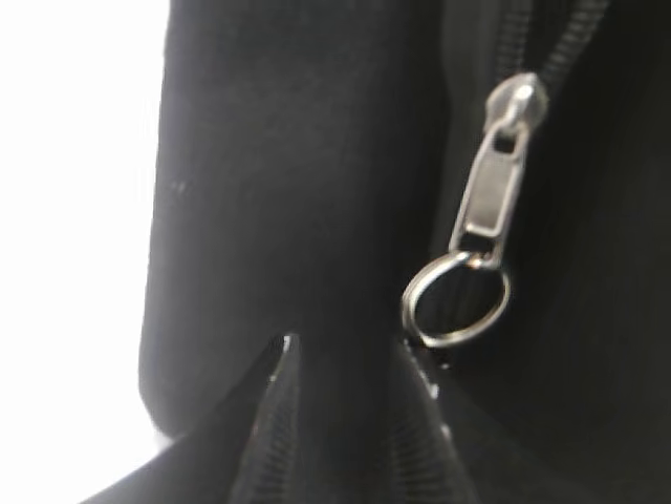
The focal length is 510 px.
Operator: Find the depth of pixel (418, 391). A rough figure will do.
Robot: around 9 centimetres
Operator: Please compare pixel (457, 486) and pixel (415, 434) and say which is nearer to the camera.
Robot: pixel (457, 486)
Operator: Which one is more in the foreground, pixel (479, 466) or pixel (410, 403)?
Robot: pixel (479, 466)
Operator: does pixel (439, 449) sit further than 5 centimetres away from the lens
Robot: yes
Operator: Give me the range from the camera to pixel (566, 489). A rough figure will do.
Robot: around 6 centimetres
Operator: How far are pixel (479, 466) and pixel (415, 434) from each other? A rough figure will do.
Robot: around 2 centimetres
